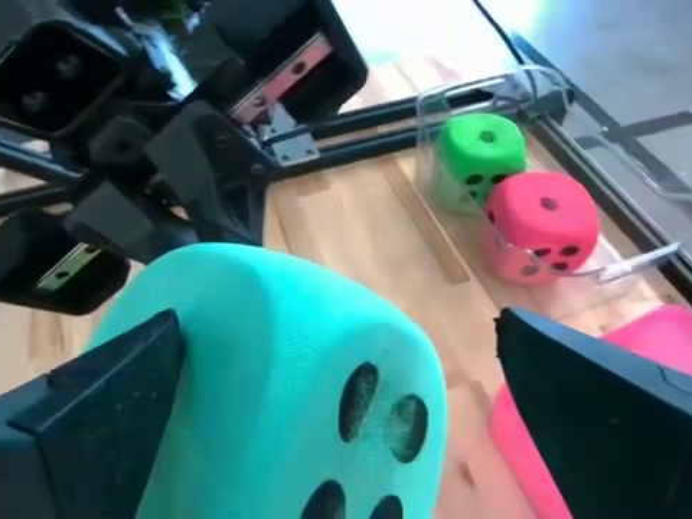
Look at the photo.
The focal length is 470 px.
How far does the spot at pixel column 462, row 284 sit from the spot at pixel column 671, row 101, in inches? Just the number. 81.8
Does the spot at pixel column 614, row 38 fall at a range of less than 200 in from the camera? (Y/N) Y
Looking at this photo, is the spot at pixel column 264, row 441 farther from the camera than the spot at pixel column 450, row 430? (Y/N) N
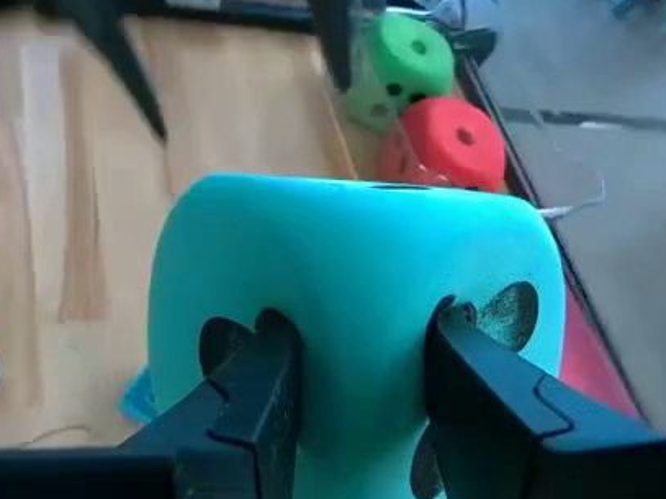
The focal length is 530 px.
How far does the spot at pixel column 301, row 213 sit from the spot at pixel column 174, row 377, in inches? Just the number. 2.4
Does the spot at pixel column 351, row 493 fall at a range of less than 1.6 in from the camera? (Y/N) N
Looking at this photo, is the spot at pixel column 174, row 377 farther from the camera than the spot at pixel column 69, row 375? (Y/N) N
